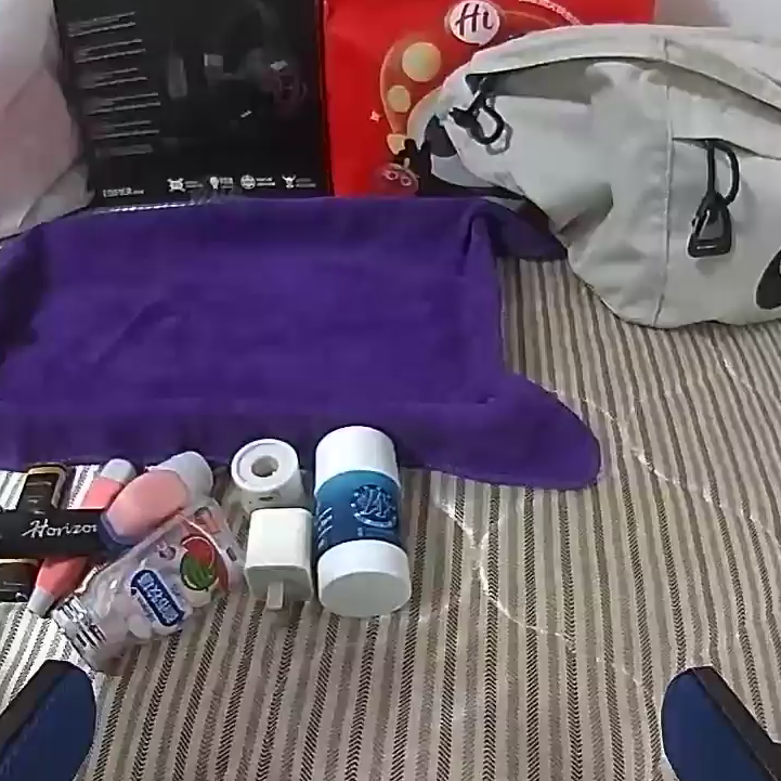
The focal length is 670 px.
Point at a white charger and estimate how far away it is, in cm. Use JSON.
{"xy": [278, 533], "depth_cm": 26.3}
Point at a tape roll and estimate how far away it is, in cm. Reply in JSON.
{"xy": [267, 469], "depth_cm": 28.8}
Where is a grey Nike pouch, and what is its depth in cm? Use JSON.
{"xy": [705, 171], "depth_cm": 30.3}
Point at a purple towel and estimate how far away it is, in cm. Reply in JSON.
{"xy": [212, 327], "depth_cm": 38.7}
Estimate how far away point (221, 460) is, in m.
0.312
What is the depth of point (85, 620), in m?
0.234
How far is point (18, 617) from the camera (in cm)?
26.6
